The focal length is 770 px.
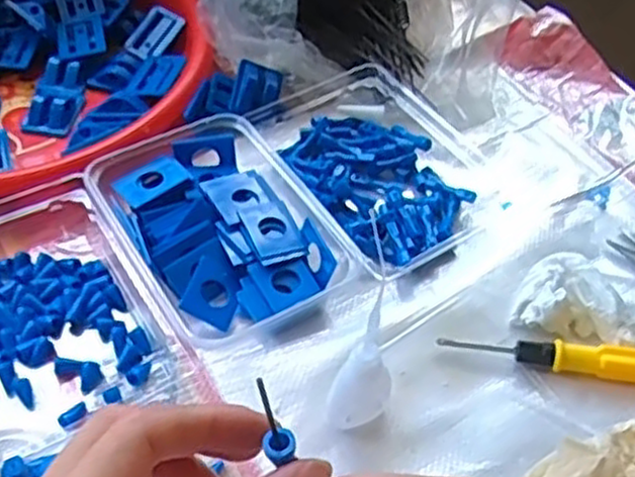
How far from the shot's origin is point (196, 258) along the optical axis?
1.561 feet

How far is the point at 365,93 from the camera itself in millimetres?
591

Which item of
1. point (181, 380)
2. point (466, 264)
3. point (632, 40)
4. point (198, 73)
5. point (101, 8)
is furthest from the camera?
point (632, 40)

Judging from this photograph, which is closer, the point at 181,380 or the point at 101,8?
the point at 181,380

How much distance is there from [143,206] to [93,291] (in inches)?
2.46

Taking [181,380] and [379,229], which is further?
[379,229]

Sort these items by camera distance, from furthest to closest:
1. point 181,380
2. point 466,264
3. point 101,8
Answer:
point 101,8 → point 466,264 → point 181,380

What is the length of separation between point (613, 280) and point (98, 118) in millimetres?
365

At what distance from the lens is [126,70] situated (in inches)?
23.73

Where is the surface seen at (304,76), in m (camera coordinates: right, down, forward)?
(-0.009, -0.125, 0.597)

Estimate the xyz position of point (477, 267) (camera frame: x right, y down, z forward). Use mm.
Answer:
(103, 19, 493)

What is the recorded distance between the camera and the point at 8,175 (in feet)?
1.671

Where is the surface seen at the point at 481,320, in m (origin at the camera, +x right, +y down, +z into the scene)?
(0.099, 0.050, 0.461)

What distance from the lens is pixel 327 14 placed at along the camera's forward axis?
633mm

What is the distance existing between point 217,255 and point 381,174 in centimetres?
13.7

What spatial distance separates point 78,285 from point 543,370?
0.280 metres

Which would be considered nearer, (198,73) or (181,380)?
(181,380)

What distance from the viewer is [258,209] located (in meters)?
0.492

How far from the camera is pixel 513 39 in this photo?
0.633 meters

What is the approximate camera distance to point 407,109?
1.830 ft

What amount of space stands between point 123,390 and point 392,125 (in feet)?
0.884

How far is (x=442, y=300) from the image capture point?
0.476 m

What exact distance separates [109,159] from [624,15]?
3.820 ft
